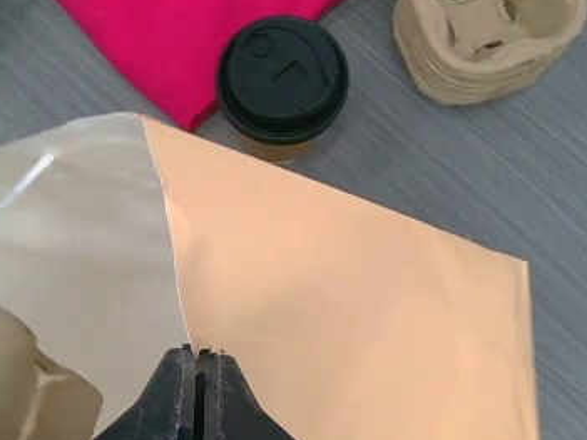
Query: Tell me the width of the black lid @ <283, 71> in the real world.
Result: Around 8.5 cm, I'd say.
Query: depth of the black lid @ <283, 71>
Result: The depth is 42.4 cm.
